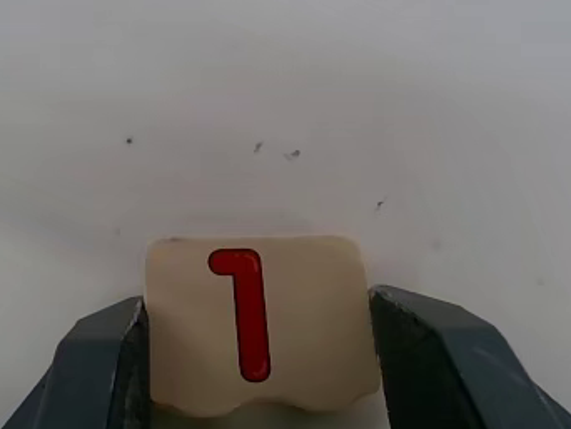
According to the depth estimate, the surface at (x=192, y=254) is 10.4 centimeters from the camera.
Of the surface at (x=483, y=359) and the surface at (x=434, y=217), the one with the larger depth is the surface at (x=434, y=217).
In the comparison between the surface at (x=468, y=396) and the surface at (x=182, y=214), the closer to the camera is the surface at (x=468, y=396).
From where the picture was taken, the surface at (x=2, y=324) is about 9.5 centimeters away.
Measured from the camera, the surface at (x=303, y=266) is 10.6 centimeters away.
